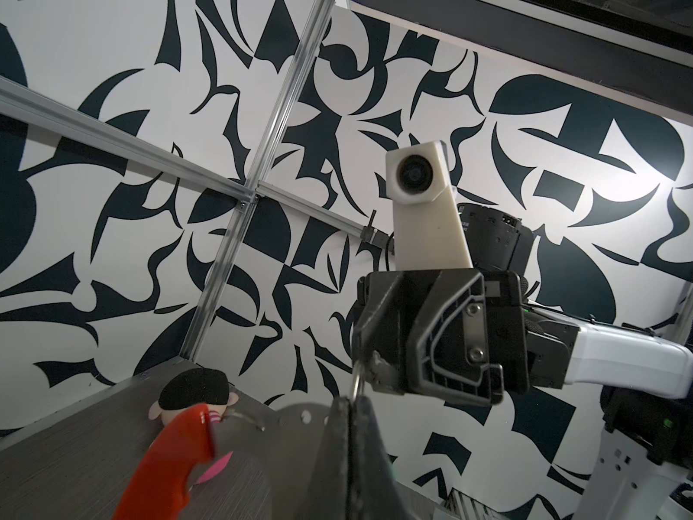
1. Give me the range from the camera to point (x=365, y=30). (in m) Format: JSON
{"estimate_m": 0.720}
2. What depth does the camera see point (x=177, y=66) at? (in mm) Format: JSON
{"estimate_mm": 444}
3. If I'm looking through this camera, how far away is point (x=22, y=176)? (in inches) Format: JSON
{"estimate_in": 13.1}
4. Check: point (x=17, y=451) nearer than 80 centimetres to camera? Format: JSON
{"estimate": true}
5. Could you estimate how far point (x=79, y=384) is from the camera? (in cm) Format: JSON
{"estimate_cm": 51.5}
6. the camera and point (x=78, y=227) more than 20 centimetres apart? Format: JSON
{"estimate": true}
